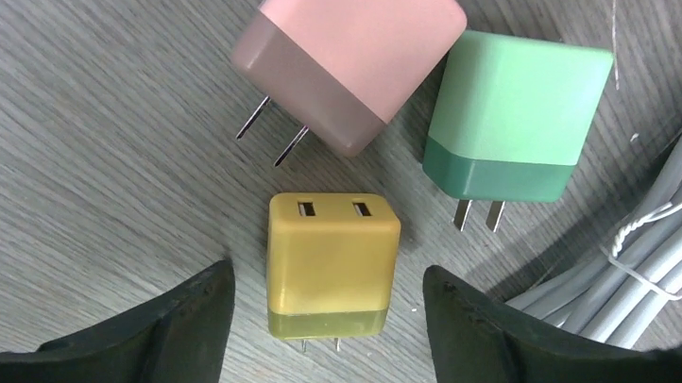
Question: A person stands across from the camera looking straight at it. To that person, is the pink charger seen at (x=353, y=60) on the left or right side of the green charger seen at (x=511, y=108)?
Answer: right

Question: Which way in the image would the green charger seen at (x=511, y=108) need to slide to cover the yellow charger plug, left or right?
Answer: left

Question: Discarding the one that sits higher in the picture, which of the green charger seen at (x=511, y=108) or the yellow charger plug is kept?
Answer: the yellow charger plug

